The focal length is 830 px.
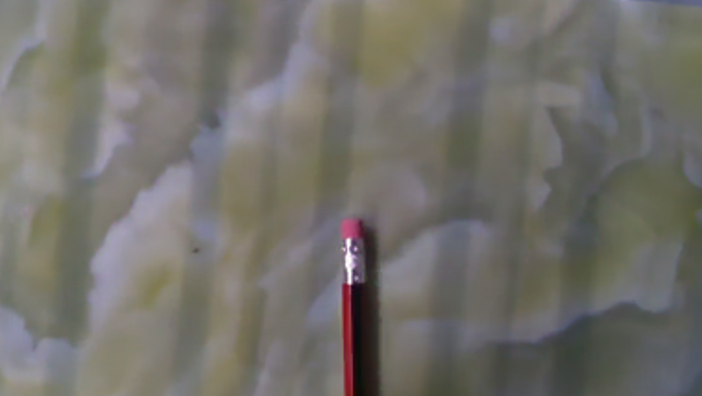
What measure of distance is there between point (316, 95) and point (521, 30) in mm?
68

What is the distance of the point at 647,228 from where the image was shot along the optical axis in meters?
0.26

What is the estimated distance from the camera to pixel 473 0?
0.862 ft

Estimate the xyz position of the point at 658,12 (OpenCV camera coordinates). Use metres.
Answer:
(0.096, -0.058, 0.261)

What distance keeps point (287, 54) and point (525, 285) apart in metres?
0.10

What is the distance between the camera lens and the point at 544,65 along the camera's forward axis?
0.26 m

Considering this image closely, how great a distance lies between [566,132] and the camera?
26.1cm

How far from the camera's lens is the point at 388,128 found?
0.864ft

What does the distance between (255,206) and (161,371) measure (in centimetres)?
6.0

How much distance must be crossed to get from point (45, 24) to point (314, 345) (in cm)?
13.2

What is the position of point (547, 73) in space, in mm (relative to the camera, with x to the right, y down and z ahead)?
(62, -39, 262)

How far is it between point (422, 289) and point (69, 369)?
0.376 feet

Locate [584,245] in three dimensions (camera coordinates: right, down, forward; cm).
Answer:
(7.4, 1.5, 26.1)

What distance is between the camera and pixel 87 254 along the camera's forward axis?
26.6cm

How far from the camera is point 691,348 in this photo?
26.0 cm

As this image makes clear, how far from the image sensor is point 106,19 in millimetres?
266

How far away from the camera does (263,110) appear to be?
26.5 centimetres

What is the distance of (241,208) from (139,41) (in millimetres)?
61
